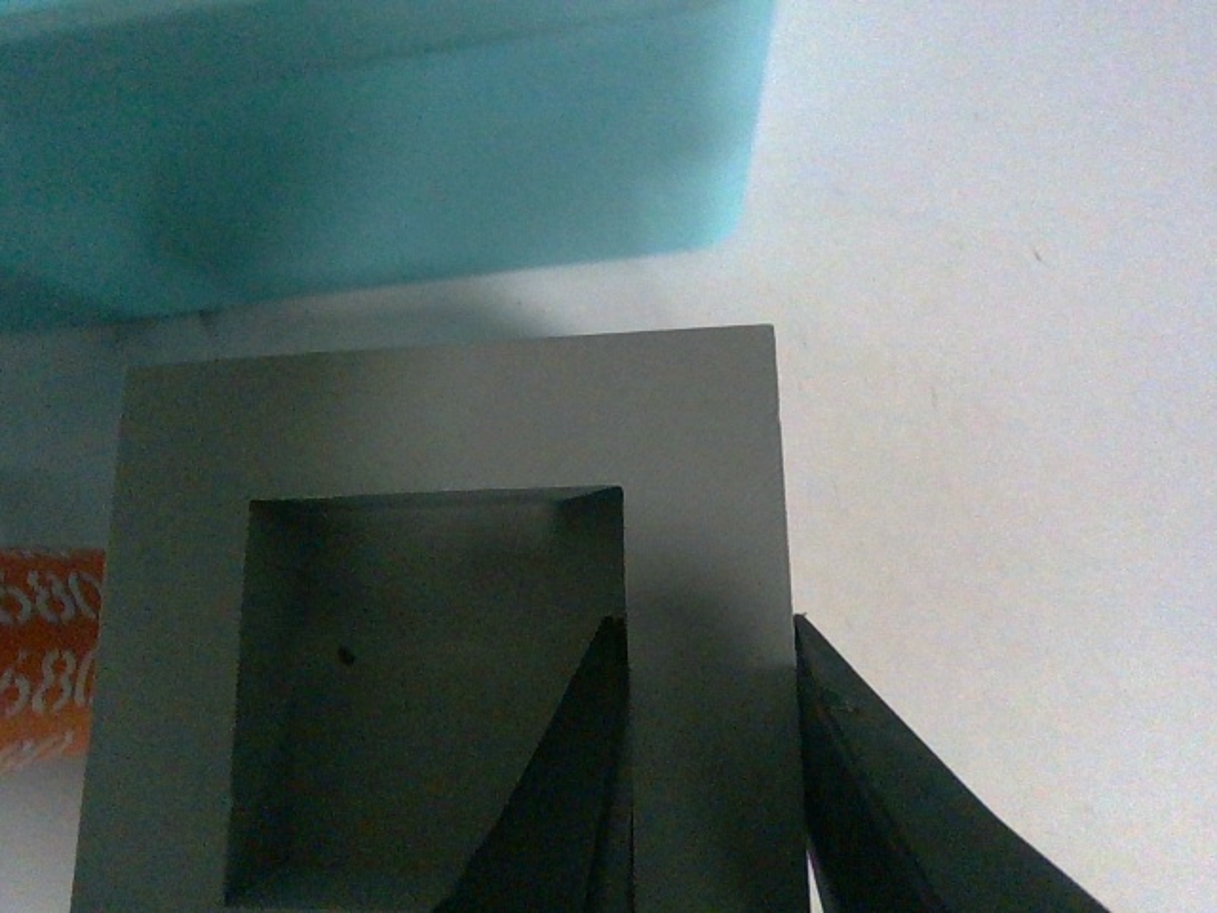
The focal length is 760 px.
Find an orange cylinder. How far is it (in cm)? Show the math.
Position in the image: (48, 588)
Endpoints: (52, 550), (52, 757)
Apparent span = 757 - 550 = 207 px
Actual span ≈ 4.2 cm
Depth = focal length · actual span / apparent span = 760 · 4.2 / 207 = 15.4 cm
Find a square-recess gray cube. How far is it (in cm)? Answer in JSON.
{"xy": [373, 550], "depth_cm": 11.0}
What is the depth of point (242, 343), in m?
0.212
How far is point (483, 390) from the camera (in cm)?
9.6
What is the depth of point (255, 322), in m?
0.211
